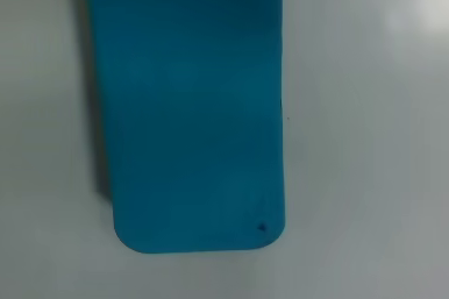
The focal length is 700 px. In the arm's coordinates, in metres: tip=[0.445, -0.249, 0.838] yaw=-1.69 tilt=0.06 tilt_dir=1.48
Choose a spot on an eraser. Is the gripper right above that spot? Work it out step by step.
Eraser: at (182, 54)
Where the gripper would land: (201, 104)
Gap right in the image ≈ -0.006 m
Gap up in the image ≈ 0.015 m
Image right, in the arm's axes = (cos(yaw), sin(yaw)) = (cos(-1.69), sin(-1.69)) = (-0.119, -0.993)
Image up, in the arm's axes = (-sin(yaw), cos(yaw)) = (0.993, -0.119)
Move = gap right × image right + gap up × image up = -0.006 × (-0.119, -0.993) + 0.015 × (0.993, -0.119) = (0.016, 0.004) m
Goal = tip + move = (0.445, -0.249) + (0.016, 0.004) = (0.461, -0.245) m
Distance to move = √(0.016² + 0.004²) = 0.016 m
Lined up (within 0.02 m)? 0.016 < 0.02, so yes
